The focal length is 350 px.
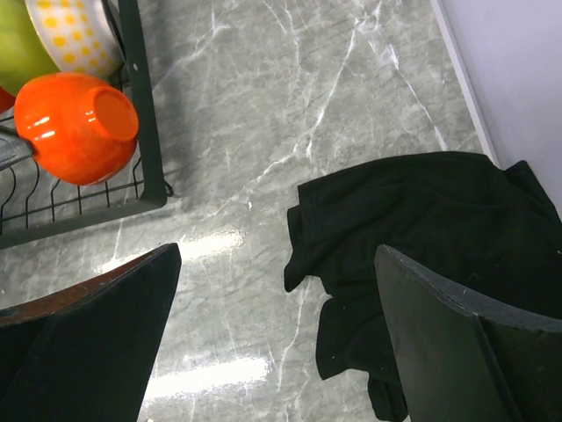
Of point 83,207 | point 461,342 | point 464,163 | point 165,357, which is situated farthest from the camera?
point 83,207

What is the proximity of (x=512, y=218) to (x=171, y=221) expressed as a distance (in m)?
0.359

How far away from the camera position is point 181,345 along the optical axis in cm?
38.5

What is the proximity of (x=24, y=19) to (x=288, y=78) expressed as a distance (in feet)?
0.930

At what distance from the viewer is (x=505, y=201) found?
333 millimetres

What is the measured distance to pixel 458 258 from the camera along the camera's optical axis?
1.078 ft

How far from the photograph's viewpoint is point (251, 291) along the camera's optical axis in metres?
0.381

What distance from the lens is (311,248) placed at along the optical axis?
35.0 centimetres

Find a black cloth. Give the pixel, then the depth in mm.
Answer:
(421, 229), 343 mm

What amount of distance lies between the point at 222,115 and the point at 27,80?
0.210m

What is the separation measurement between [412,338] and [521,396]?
4.6 cm

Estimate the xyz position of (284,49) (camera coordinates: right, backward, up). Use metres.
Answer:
(-0.003, -0.415, 0.192)

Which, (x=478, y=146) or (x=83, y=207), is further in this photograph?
(x=83, y=207)

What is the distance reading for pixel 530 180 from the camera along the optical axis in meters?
0.344

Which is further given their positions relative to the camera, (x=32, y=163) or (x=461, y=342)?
(x=32, y=163)

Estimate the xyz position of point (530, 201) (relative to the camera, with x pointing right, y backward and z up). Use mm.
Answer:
(237, -332, 7)

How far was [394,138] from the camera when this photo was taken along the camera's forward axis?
15.04 inches

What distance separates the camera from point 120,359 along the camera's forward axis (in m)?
0.097
